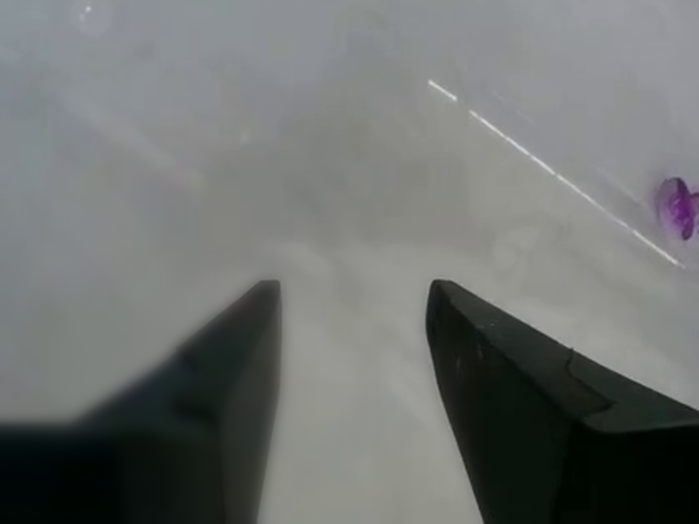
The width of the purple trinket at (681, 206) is 0.019 m.
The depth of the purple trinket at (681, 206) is 0.206 m.
